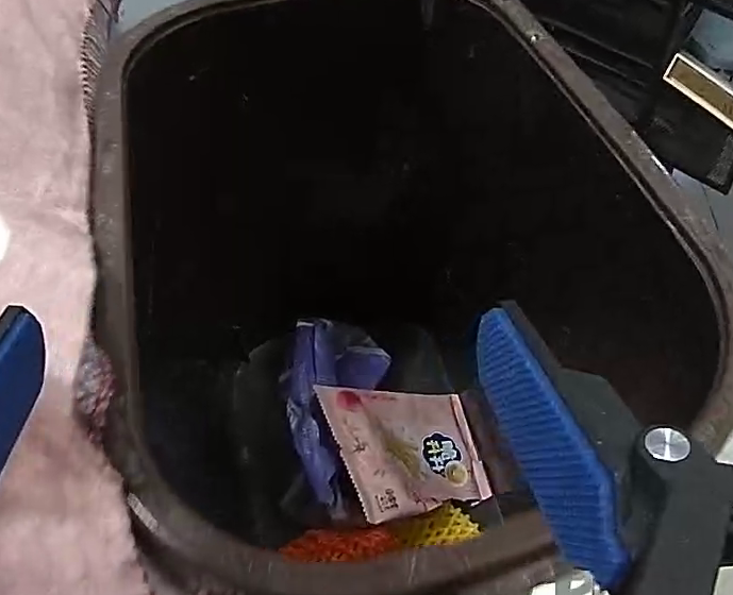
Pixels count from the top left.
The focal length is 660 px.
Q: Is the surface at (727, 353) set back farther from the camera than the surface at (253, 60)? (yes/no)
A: No
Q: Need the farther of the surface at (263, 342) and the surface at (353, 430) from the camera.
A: surface at (263, 342)
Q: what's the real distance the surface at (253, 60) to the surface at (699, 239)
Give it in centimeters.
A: 24.9
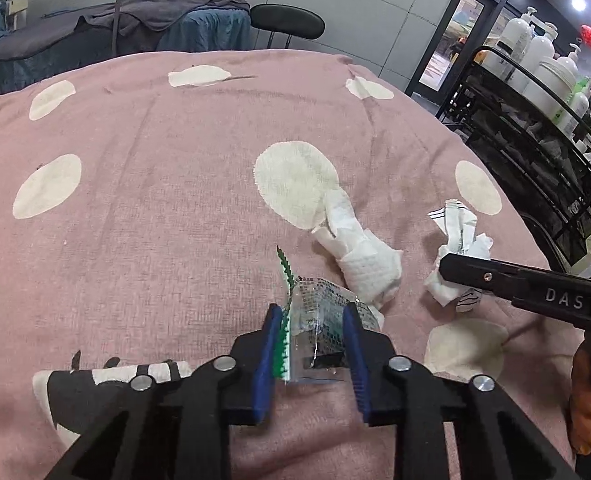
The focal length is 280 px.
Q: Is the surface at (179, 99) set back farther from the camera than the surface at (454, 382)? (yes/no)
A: Yes
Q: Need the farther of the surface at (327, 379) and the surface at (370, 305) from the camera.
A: surface at (370, 305)
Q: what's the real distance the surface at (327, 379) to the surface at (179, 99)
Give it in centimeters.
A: 24.5
